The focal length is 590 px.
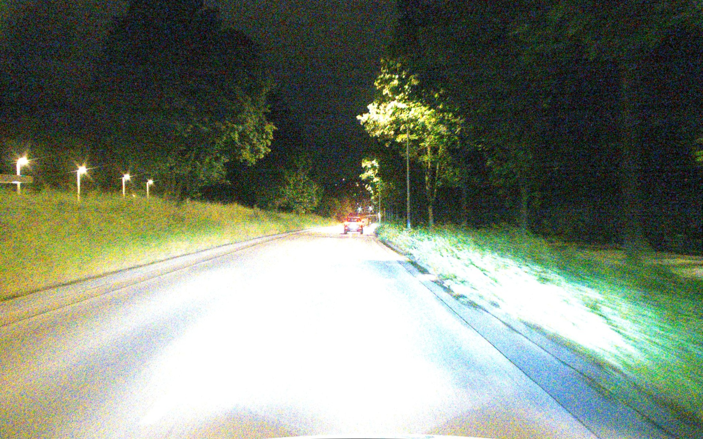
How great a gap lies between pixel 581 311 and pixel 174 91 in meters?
22.3

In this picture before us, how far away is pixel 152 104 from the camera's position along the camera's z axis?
25.2m

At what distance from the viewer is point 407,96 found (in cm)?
2278

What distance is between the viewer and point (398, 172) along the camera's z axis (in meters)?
43.9

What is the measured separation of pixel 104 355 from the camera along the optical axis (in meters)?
6.36

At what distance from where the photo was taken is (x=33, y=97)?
49920 mm

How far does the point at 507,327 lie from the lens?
8201 mm

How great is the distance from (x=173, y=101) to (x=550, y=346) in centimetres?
2152

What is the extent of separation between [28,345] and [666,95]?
18.3 meters

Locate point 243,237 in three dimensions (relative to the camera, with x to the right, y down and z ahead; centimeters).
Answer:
(-581, 106, 3012)

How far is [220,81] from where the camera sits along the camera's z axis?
86.6 feet

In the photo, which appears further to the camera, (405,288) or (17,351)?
(405,288)

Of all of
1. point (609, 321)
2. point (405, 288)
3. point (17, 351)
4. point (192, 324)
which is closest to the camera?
point (609, 321)

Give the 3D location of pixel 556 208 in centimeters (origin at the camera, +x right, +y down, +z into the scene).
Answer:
(1066, -36, 3166)

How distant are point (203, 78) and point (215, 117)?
1722 mm

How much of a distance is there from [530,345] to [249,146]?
25027 mm

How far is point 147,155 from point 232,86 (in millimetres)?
4818

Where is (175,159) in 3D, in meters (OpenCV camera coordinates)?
(-8.77, -2.59, 28.53)

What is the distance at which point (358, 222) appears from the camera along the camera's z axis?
55.1 meters

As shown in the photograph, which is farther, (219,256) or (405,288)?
(219,256)

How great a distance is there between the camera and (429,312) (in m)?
9.53

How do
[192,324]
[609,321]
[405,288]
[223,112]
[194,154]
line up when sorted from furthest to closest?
[194,154]
[223,112]
[405,288]
[192,324]
[609,321]

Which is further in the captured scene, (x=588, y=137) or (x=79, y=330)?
(x=588, y=137)
